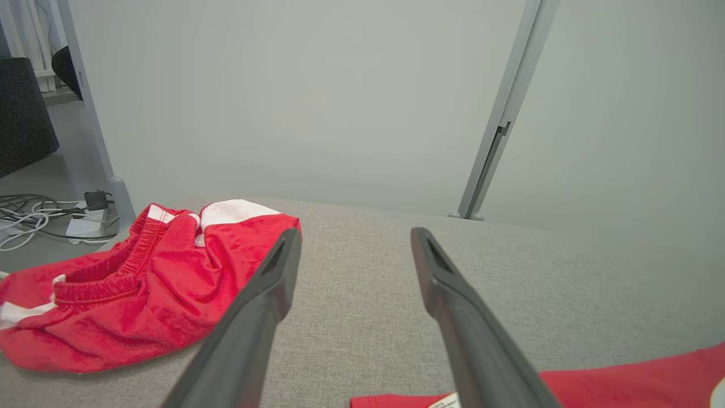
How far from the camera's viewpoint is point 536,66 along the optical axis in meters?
0.613

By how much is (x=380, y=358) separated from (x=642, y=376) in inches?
8.98

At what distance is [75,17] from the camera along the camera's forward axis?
0.554 metres

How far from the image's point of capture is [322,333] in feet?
0.811

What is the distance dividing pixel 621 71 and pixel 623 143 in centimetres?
18.4

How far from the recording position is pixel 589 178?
2.434ft

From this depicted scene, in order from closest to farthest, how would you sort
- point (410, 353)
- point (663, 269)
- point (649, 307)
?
1. point (410, 353)
2. point (649, 307)
3. point (663, 269)

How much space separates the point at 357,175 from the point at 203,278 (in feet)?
1.732

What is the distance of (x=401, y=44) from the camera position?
0.591m

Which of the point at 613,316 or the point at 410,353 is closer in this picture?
the point at 410,353

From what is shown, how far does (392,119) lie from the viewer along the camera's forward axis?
2.201 ft

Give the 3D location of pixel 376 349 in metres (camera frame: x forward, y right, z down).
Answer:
(0.239, 0.011, 0.115)

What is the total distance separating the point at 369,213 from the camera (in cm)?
46.7

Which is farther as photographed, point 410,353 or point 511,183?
point 511,183

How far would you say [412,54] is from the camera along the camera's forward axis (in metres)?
0.601

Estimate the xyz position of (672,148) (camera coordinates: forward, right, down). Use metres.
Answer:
(0.687, 0.814, -0.179)

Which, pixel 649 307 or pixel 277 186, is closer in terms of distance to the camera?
pixel 649 307

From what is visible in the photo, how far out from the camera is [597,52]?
23.32 inches

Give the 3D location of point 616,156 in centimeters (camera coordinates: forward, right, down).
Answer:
(70.7, 66.7, -15.8)

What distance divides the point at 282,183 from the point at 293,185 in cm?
3.1

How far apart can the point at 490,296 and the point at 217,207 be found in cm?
33.7

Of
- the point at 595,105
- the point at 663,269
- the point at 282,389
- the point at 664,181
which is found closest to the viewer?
the point at 282,389

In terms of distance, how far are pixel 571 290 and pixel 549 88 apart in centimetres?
52.4
